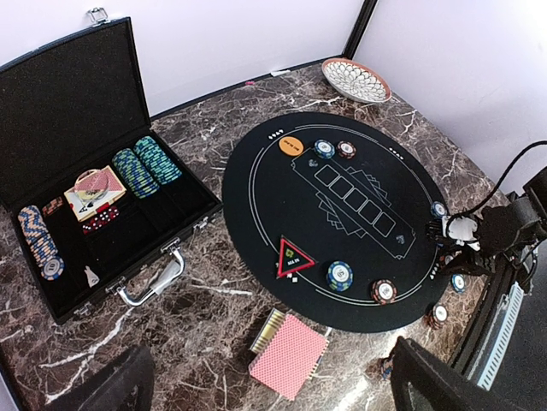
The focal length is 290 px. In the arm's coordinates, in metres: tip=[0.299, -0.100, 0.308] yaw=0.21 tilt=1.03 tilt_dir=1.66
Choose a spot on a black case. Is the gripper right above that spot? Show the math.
Black case: pixel (73, 103)
Going straight down, the gripper lands at: (225, 377)
Offset right in the picture ≈ -0.269 m
Offset up in the picture ≈ 0.323 m
Picture right, in the arm's axes = (cos(yaw), sin(yaw)) = (cos(0.21), sin(0.21)) = (0.978, 0.208)
Picture up, in the arm's axes = (-sin(yaw), cos(yaw)) = (-0.208, 0.978)
Move = offset right × picture right + offset up × picture up = -0.269 × (0.978, 0.208) + 0.323 × (-0.208, 0.978) = (-0.330, 0.260) m
Goal = tip + move = (0.299, -0.100) + (-0.330, 0.260) = (-0.031, 0.160) m
Distance to move = √((-0.330)² + 0.260²) = 0.420 m
Lined up (within 0.02 m)? 0.420 ≥ 0.02, so no
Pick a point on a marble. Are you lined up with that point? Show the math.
Marble: pixel (198, 329)
Going straight down, the gripper lands at: (225, 377)
Offset right in the picture ≈ -0.038 m
Offset up in the picture ≈ 0.062 m
Picture right, in the arm's axes = (cos(yaw), sin(yaw)) = (cos(0.21), sin(0.21)) = (0.978, 0.208)
Picture up, in the arm's axes = (-sin(yaw), cos(yaw)) = (-0.208, 0.978)
Move = offset right × picture right + offset up × picture up = -0.038 × (0.978, 0.208) + 0.062 × (-0.208, 0.978) = (-0.050, 0.053) m
Goal = tip + move = (0.299, -0.100) + (-0.050, 0.053) = (0.249, -0.047) m
Distance to move = √((-0.050)² + 0.053²) = 0.073 m
Lined up (within 0.02 m)? 0.073 ≥ 0.02, so no
